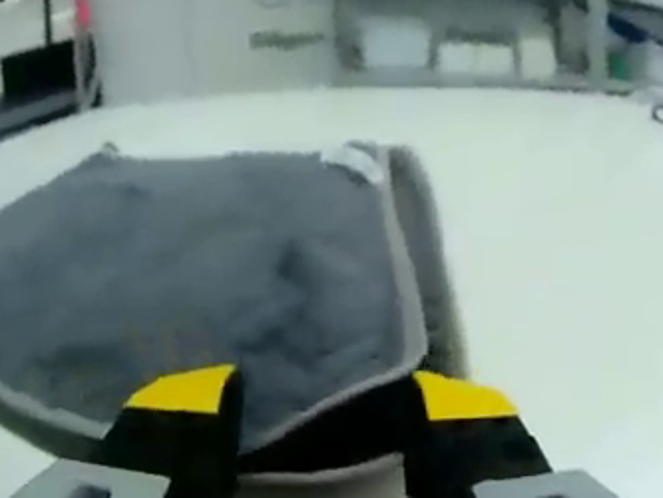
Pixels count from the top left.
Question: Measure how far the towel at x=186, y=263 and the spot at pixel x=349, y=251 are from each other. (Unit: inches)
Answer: 3.5 inches

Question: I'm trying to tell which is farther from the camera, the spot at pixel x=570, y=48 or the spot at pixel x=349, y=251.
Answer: The spot at pixel x=570, y=48

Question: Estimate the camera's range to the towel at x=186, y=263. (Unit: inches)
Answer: 8.9 inches

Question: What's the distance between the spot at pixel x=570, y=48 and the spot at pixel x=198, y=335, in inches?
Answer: 120.0 inches

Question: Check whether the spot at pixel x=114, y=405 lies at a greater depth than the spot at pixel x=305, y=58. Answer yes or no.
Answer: No

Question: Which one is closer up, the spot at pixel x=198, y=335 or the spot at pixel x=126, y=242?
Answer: The spot at pixel x=198, y=335

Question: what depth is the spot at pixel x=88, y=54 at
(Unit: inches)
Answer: 89.4 inches

